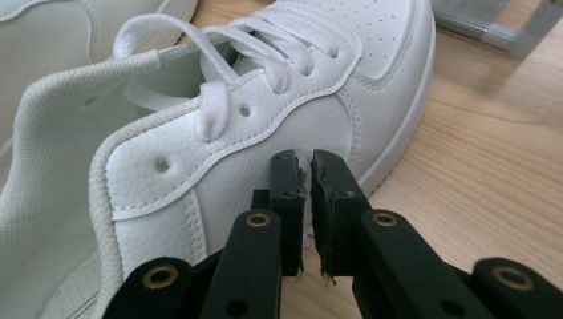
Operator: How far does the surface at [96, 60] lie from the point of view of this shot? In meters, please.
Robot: roughly 0.201 meters
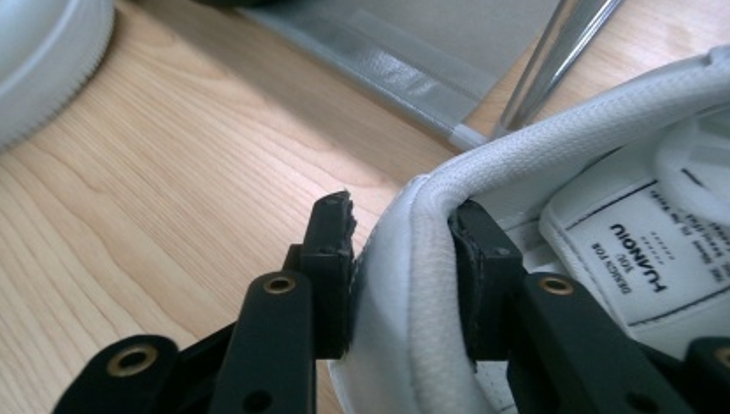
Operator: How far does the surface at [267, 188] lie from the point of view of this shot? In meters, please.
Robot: roughly 0.197 meters
